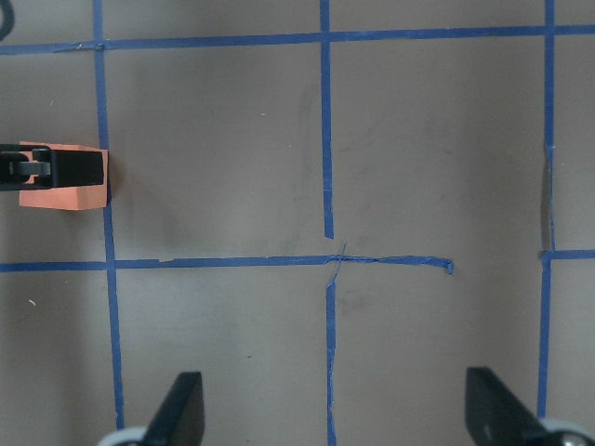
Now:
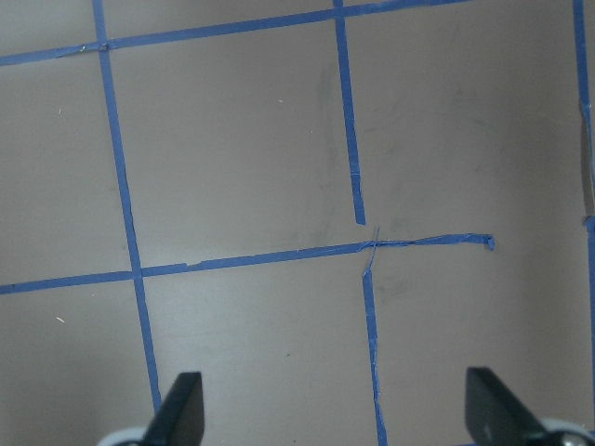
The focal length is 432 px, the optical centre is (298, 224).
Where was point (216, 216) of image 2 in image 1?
[191, 218]
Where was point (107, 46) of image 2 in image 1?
[102, 46]
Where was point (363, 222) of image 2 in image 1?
[331, 236]
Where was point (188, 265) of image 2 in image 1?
[160, 261]
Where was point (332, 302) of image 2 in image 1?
[295, 310]
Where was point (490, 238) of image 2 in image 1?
[450, 263]
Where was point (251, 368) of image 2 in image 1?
[212, 366]
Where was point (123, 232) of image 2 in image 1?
[101, 224]
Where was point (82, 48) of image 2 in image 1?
[78, 46]
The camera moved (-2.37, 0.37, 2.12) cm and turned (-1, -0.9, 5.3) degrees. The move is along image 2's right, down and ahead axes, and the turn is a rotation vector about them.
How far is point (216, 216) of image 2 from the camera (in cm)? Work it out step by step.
Match in image 1: (191, 218)
Lens distortion: small
Without the rotation = (191, 218) rotated by (1, 0.9, -5.3) degrees = (198, 220)
Shift in x = 198 - 216 = -18 px
Pixels from centre = 198 - 298 = -100 px
Depth = (focal length * move right - pixels from centre * move ahead) / shift = (432 * (-2.37) - (-100) * 2.12) / (-18) = (-1023.84 - (-212)) / (-18) = -811.84 / (-18) = 45.1 cm
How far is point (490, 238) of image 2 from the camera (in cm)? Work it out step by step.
Match in image 1: (450, 263)
Lens distortion: small
Without the rotation = (450, 263) rotated by (1, 0.9, -5.3) degrees = (460, 241)
Shift in x = 460 - 490 = -30 px
Pixels from centre = 460 - 298 = 162 px
Depth = (focal length * move right - pixels from centre * move ahead) / shift = (432 * (-2.37) - 162 * 2.12) / (-30) = (-1023.84 - 343.44) / (-30) = -1367.28 / (-30) = 45.6 cm
